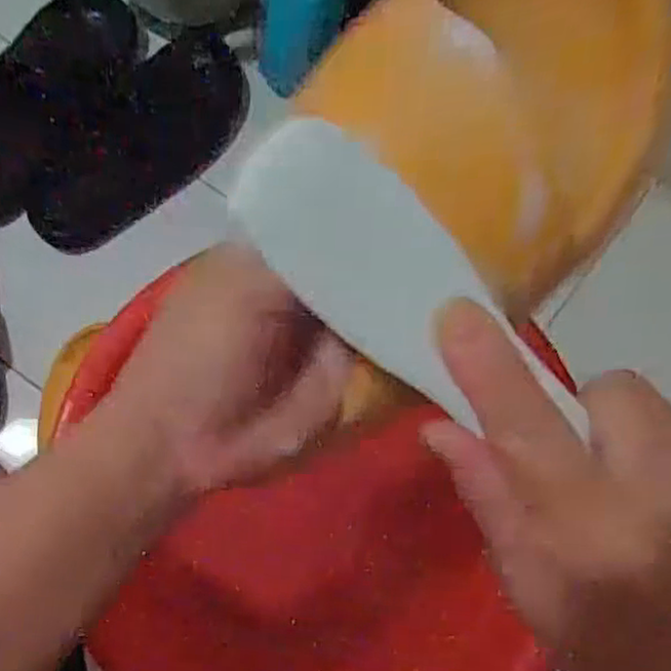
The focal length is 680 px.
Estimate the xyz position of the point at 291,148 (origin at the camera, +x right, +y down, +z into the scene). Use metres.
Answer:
(-0.014, -0.047, 0.194)

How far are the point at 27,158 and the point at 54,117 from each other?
5.5cm

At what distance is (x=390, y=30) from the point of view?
0.804ft

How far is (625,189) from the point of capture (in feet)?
0.82

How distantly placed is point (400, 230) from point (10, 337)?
2.135 feet

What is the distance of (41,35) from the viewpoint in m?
0.79

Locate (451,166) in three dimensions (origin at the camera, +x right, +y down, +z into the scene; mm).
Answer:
(30, -46, 225)

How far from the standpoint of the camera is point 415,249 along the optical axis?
0.674ft

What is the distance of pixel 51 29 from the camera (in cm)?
78.8

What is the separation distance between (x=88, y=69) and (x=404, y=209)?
0.72 m

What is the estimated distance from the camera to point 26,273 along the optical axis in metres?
0.76

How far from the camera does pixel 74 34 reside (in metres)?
0.80

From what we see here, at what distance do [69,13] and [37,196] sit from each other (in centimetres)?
19.2

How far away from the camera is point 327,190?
199mm

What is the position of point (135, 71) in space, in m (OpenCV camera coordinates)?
(-0.236, -0.293, 0.827)

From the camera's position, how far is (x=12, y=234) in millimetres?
763
